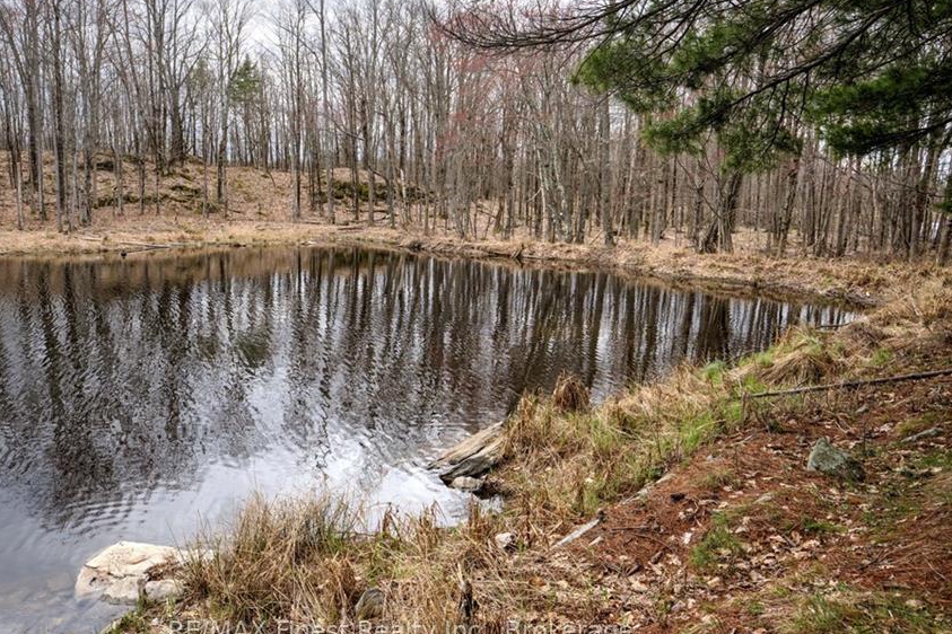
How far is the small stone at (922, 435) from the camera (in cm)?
444.5
